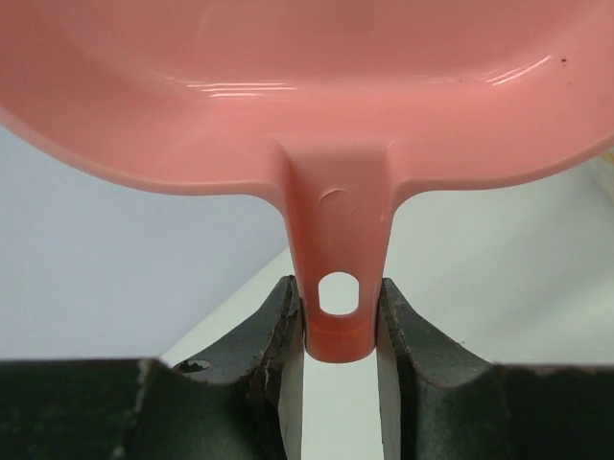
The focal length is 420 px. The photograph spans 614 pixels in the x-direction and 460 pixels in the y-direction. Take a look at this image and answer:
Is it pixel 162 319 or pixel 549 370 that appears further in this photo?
pixel 162 319

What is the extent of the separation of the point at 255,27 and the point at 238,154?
29 millimetres

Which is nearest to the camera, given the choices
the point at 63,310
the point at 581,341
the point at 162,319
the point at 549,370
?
the point at 549,370

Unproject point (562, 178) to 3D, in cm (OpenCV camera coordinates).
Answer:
(25.0, -5.0, 38.1)

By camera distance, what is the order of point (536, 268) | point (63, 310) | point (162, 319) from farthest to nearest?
point (162, 319)
point (63, 310)
point (536, 268)

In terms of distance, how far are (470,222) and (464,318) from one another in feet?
0.346

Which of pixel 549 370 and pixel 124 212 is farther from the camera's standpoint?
pixel 124 212

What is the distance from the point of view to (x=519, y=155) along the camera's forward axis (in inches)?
3.51

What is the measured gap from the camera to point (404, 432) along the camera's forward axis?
0.215 ft

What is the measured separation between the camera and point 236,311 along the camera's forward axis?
69.3 cm

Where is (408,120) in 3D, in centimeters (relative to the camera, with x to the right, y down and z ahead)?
(2.4, -2.6, 9.6)

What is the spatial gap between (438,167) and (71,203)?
539mm

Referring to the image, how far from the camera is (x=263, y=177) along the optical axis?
91 millimetres

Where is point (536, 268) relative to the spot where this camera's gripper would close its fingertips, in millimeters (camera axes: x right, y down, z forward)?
(202, 15, 222)

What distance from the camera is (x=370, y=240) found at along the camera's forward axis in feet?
0.335

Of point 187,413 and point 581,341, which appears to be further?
point 581,341

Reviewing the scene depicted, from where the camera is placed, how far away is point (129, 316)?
2.304 feet

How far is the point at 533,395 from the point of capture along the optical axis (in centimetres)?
3.0

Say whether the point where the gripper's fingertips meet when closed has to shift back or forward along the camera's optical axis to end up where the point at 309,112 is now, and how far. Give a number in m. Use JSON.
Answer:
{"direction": "back", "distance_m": 0.049}

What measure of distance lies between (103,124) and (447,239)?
41.3 cm

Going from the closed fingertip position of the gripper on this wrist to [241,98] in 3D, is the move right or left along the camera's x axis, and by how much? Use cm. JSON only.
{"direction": "left", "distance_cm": 3.1}

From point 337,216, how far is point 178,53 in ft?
0.169

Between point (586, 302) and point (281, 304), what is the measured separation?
330 mm

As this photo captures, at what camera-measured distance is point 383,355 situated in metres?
0.103

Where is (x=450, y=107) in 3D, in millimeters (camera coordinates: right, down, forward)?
(35, -29, 97)

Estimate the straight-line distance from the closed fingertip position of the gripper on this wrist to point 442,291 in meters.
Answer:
0.320

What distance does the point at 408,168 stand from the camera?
0.091 meters
